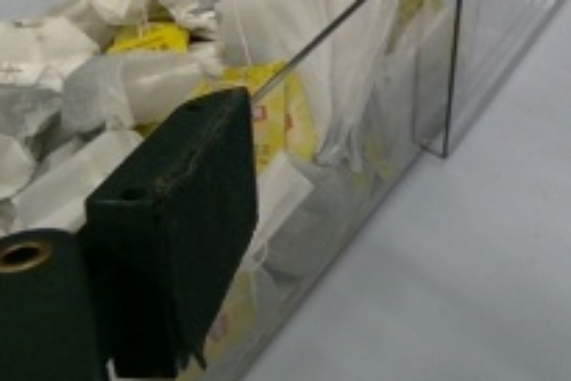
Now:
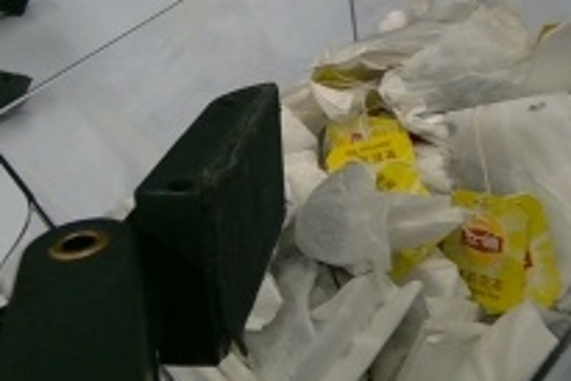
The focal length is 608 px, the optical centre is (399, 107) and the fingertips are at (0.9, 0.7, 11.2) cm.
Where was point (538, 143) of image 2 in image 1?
[289, 14]
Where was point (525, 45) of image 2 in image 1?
out of view
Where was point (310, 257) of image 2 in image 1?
[70, 131]
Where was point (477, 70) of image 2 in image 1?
out of view
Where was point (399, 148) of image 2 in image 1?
[172, 41]
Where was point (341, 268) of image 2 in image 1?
[95, 133]
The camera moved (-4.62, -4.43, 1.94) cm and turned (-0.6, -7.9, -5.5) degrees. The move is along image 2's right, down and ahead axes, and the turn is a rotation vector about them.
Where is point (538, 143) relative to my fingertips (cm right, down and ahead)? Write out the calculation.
Same point in image 1: (289, 14)
Lens distortion: small
Corrected for the turn = (289, 14) rotated by (0.6, 7.9, 5.5) degrees = (383, 3)
Shift in x = 383 - 538 = -155 px
Pixels from centre = 383 - 399 = -16 px
Depth = (focal length * move right - pixels from centre * move ahead) / shift = (608 * (-4.62) - (-16) * 1.94) / (-155) = (-2808.96 - (-31.04)) / (-155) = -2777.92 / (-155) = 17.9 cm
Right of the camera = (x - centre x) * depth / focal length = (538 - 399) * 17.9 / 608 = 4.1 cm
Down from the camera = (y - centre y) * depth / focal length = (143 - 107) * 17.9 / 608 = 1.1 cm
Offset = (right, down, depth) - fingertips = (4.1, 1.1, 17.9) - (0.9, 0.7, 11.2) = (3.2, 0.4, 6.7) cm
Between the fingers? no
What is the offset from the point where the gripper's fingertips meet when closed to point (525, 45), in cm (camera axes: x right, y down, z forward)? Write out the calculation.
Same point in image 1: out of view, so can't triangulate
Depth ≈ 20.8 cm
Right of the camera = (x - centre x) * depth / focal length = (525 - 399) * 20.8 / 608 = 4.3 cm
Down from the camera = (y - centre y) * depth / focal length = (45 - 107) * 20.8 / 608 = -2.1 cm
Offset = (right, down, depth) - fingertips = (4.3, -2.1, 20.8) - (0.9, 0.7, 11.2) = (3.4, -2.8, 9.6) cm
Between the fingers? no
